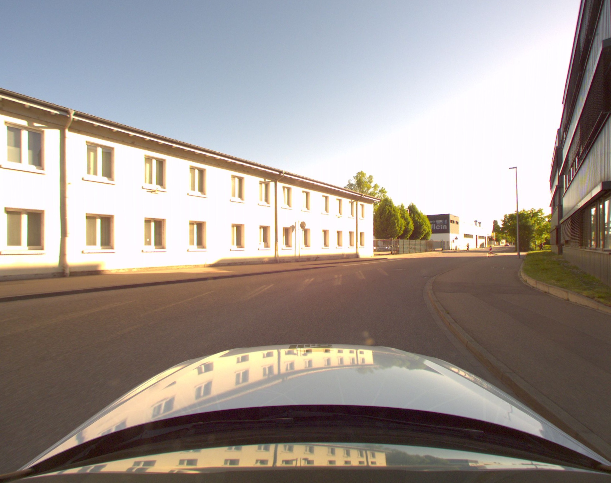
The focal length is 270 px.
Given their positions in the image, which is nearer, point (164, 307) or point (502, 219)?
point (164, 307)

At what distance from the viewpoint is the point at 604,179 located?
6800 millimetres

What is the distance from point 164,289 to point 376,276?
9.08m

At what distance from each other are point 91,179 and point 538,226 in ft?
215

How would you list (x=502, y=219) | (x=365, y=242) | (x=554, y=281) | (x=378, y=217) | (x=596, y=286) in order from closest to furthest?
(x=596, y=286) → (x=554, y=281) → (x=365, y=242) → (x=378, y=217) → (x=502, y=219)

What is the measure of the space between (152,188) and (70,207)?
3.28 m

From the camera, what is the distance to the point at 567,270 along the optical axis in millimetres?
10356

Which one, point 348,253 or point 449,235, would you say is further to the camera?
point 449,235

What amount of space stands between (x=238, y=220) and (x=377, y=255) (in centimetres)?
2065

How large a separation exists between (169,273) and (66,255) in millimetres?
3756

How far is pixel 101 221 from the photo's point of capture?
472 inches

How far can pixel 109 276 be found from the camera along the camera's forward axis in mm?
11100

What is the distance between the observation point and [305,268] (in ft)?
51.5

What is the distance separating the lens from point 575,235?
12.6m

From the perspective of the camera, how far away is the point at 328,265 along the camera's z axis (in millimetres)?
17564

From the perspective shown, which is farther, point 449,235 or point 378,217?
point 449,235

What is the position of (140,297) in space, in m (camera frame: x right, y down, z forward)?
(-4.53, 1.53, 7.35)

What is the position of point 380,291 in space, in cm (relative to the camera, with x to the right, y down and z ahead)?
(252, 166, 881)

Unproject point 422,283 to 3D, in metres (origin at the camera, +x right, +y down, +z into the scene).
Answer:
(4.81, 1.68, 10.83)

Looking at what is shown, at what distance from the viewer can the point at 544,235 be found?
54.4 metres

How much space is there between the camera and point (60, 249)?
417 inches

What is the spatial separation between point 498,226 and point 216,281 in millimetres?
64616

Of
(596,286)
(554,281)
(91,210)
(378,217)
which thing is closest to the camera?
(596,286)
